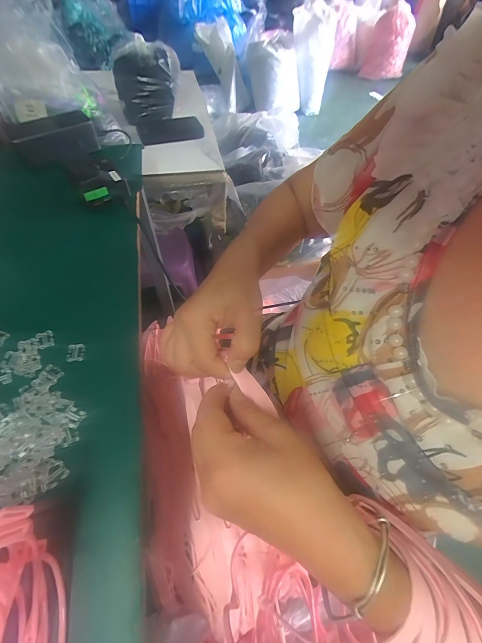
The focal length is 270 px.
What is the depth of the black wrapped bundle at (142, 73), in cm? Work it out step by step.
Edge pixels: (136, 33), (136, 125)
Actual size ≈ 22.0 cm
Size in the image = 125 − 33 = 92 px
Depth = focal length × actual size ÷ size in the image = 270 × 22.0 ÷ 92 = 64.6 cm
